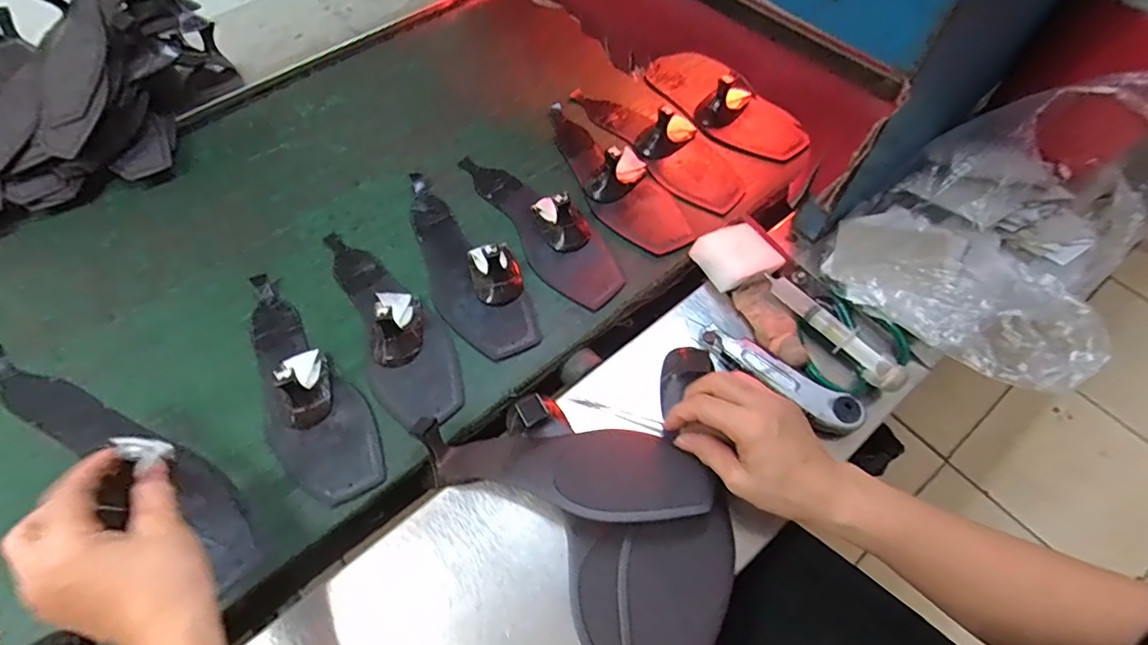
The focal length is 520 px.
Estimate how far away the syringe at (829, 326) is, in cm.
47.3
